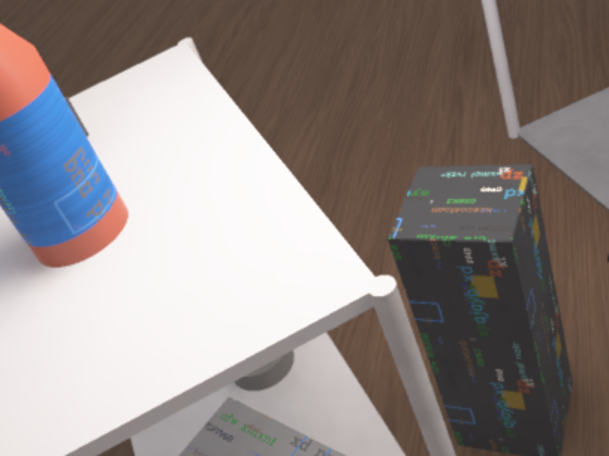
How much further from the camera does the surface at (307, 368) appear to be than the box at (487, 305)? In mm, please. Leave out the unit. 200
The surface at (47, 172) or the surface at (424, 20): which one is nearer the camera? surface at (47, 172)
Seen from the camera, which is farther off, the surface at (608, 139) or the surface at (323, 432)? surface at (608, 139)
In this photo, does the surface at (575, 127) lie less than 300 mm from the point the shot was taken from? No.
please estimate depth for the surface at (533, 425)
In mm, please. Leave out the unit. 508
